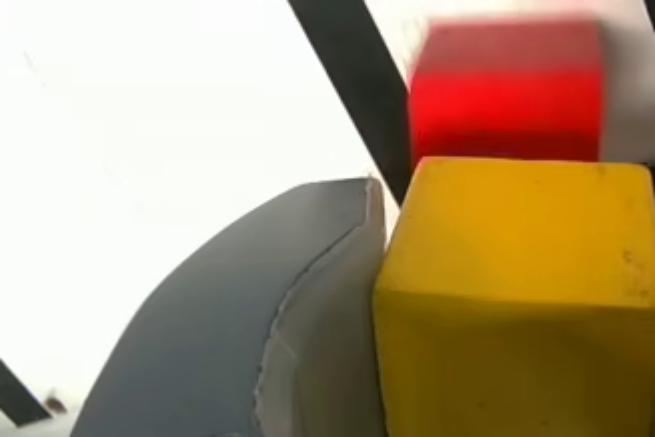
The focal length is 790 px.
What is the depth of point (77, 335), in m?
0.277
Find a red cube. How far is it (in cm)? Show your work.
Pixel: (507, 95)
Edges: (407, 88), (605, 85)
Size in the image = √((605 - 407)² + (88 - 85)²) = 198 px
Real size ≈ 4.0 cm
Distance from the camera = focal length × real size / size in the image = 790 × 4.0 / 198 = 16.0 cm
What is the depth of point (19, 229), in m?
0.256
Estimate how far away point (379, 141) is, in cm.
21.6
